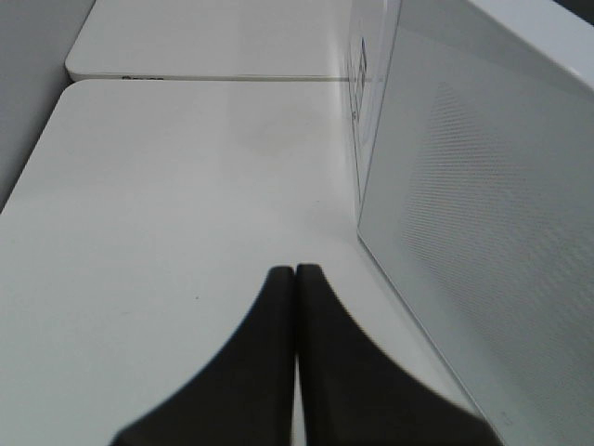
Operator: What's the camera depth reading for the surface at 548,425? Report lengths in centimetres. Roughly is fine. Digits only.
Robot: 25
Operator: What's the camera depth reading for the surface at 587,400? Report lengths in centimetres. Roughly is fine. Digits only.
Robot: 22
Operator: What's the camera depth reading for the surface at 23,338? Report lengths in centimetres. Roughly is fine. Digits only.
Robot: 36
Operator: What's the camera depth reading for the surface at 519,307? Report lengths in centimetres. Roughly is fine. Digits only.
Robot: 24
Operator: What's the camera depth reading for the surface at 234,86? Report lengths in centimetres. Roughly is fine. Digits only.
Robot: 56
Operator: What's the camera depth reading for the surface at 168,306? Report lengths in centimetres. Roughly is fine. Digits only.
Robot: 38
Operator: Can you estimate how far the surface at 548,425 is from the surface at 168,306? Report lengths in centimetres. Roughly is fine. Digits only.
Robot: 28
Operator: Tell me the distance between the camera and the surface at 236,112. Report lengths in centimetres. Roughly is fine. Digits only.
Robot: 53
